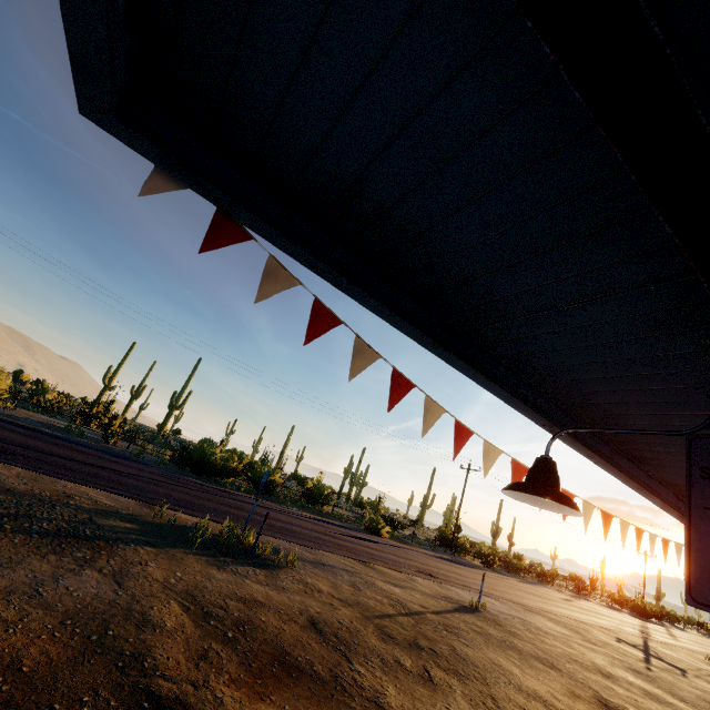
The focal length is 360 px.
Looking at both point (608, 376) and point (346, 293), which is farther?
point (608, 376)

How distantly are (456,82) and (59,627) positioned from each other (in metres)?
5.74

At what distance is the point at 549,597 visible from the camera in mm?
24484

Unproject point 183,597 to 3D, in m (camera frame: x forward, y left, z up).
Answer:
(5.12, 2.47, -3.50)

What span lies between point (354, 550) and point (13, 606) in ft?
38.3

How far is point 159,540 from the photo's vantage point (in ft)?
22.9

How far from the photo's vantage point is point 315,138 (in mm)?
2402

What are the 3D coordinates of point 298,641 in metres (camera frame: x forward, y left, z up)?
(5.14, 0.81, -4.16)

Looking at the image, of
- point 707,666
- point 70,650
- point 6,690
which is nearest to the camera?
point 6,690

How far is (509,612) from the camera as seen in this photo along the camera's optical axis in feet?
43.5

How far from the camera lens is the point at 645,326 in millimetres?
2924

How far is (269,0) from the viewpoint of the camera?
1.78m

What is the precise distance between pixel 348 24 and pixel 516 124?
3.25ft

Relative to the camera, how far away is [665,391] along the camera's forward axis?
366cm

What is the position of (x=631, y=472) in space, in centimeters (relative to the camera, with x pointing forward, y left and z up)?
(577, -450, -190)

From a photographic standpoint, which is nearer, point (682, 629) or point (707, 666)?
point (707, 666)

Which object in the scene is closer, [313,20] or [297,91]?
[313,20]

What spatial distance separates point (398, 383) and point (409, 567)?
14153mm

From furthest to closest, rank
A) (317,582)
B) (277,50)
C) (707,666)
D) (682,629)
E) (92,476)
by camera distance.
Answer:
(682,629), (707,666), (92,476), (317,582), (277,50)

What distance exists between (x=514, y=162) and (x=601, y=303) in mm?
1488

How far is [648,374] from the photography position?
3.50 meters

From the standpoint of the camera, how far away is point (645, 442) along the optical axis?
493cm

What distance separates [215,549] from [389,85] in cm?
878
